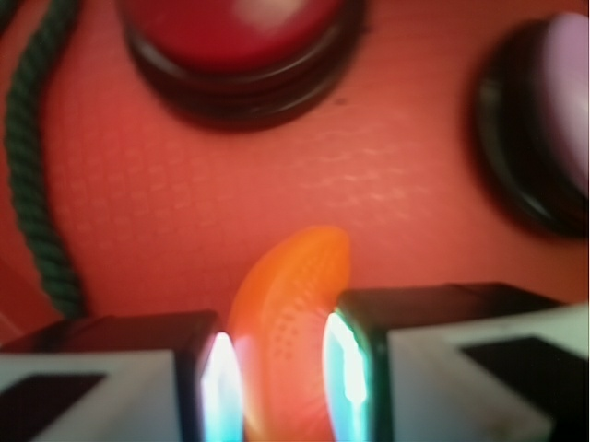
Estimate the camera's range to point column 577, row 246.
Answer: 10.8 cm
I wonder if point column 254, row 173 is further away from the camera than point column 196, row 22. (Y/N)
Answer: Y
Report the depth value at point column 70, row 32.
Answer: 11.3 cm
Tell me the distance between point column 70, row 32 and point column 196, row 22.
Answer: 7.2 cm
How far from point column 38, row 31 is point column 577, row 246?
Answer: 22.7 cm
